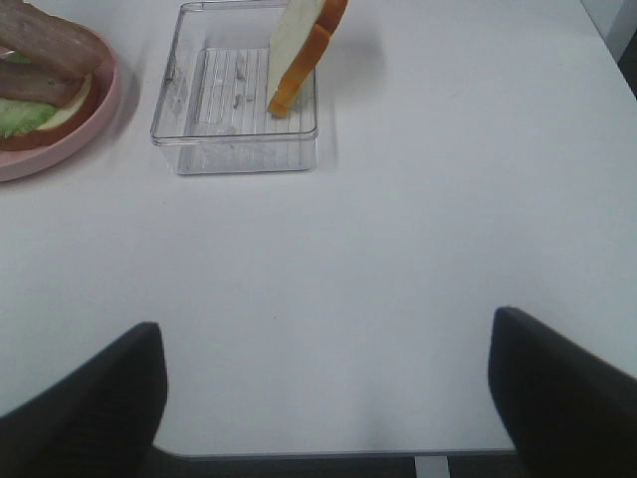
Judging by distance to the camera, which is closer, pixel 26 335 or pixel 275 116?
pixel 26 335

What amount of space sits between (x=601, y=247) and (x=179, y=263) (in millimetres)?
321

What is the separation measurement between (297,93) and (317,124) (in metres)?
0.061

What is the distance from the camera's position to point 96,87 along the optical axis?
47.6 cm

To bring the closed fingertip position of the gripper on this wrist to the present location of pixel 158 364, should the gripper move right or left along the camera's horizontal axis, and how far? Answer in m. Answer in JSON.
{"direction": "left", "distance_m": 0.037}

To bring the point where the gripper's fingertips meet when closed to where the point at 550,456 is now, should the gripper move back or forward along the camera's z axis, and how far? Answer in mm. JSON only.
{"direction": "back", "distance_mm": 26}

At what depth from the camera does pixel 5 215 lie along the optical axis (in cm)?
41.4

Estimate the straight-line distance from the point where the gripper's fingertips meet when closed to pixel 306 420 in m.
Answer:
0.217

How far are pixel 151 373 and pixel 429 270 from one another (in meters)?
0.289

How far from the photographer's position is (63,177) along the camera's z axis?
43.5 cm

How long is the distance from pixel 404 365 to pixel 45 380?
239 mm

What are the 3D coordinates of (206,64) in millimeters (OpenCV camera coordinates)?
(-115, -162, 515)

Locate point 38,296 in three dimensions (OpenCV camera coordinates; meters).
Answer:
(-0.206, 0.055, 0.370)

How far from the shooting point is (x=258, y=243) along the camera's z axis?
39.1 centimetres

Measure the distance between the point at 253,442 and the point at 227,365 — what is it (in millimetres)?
52

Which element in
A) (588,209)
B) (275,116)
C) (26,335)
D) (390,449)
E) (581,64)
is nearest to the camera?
(390,449)

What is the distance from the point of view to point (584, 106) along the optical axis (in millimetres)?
467

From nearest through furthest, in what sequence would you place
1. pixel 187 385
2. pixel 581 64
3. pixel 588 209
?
pixel 187 385, pixel 588 209, pixel 581 64

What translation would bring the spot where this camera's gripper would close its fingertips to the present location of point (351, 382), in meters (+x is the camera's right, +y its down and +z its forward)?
(0.022, 0.075, 0.207)

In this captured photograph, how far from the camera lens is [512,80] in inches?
19.29

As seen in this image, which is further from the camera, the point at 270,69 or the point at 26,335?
the point at 270,69

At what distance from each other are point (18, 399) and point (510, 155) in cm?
41.6

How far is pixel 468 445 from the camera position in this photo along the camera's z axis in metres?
0.305

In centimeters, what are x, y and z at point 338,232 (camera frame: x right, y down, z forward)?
(1.6, 0.9, 39.4)

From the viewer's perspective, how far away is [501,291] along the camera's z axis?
36.2 cm

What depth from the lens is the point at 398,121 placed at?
462 mm
